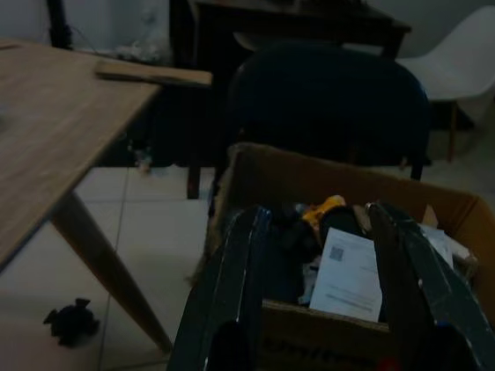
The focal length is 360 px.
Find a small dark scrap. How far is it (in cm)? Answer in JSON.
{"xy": [70, 321], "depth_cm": 82.9}
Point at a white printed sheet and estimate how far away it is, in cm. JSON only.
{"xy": [350, 276], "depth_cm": 50.4}
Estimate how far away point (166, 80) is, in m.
0.451
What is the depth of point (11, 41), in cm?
48.1
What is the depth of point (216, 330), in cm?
6.5
